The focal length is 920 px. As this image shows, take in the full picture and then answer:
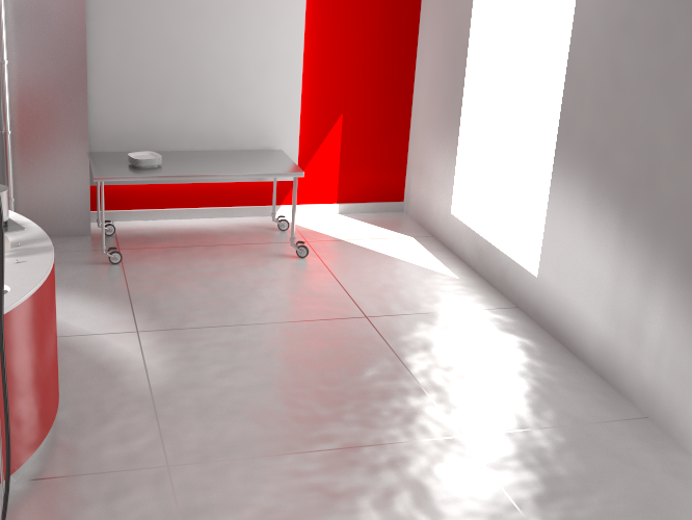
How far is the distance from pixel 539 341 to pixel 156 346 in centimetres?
241

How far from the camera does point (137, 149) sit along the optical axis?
718 centimetres

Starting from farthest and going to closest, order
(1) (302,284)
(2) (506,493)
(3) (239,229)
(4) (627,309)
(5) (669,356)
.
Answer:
(3) (239,229), (1) (302,284), (4) (627,309), (5) (669,356), (2) (506,493)

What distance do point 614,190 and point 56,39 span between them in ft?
13.4

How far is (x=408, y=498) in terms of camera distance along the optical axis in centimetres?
426

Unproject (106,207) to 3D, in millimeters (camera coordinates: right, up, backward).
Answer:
(-1997, 436, -7577)

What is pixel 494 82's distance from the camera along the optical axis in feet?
23.5

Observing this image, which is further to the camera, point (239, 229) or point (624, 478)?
point (239, 229)

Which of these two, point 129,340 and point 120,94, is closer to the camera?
point 129,340

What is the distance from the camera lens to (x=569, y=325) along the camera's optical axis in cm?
585

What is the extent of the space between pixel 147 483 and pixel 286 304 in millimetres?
2216

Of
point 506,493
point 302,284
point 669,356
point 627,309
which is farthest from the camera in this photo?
point 302,284

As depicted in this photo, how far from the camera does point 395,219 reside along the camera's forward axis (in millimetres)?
8169

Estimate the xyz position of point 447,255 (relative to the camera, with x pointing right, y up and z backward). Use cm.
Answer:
(80, 4, -739)

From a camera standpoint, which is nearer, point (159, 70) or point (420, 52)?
point (159, 70)

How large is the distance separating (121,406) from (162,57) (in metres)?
3.19

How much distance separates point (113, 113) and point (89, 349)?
2348mm

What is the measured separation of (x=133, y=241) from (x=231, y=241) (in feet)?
2.53

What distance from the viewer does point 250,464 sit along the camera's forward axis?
14.5 ft

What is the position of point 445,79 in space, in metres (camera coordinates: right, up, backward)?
(0.80, 1.45, -7.41)

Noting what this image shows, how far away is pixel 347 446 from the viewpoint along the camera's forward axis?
4631mm

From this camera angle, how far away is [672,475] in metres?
4.62

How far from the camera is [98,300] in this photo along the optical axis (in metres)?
6.09
